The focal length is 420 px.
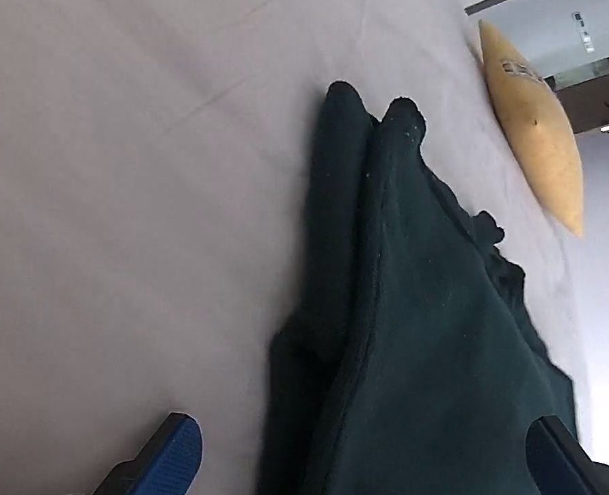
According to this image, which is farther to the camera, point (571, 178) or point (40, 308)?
point (571, 178)

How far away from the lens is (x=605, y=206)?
2.226m

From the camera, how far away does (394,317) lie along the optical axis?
7.73 inches

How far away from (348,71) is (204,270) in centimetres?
20.5

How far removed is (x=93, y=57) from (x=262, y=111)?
0.290 ft

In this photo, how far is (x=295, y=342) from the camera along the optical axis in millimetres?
170

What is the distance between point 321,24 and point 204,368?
0.816 feet

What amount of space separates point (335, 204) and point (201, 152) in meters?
0.071

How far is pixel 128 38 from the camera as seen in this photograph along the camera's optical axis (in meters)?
0.145

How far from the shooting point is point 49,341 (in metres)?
0.098

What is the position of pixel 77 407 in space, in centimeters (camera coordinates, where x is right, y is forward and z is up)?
(-6.4, 9.8, -4.0)

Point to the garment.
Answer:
(411,394)

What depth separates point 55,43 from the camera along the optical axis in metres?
0.119

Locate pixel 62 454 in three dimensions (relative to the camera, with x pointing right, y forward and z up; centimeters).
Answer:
(-6.7, 8.9, -5.0)

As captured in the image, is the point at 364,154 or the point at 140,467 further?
the point at 364,154

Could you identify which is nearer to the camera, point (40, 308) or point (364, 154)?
point (40, 308)

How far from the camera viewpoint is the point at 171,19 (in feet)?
0.541

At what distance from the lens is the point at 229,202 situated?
167 mm
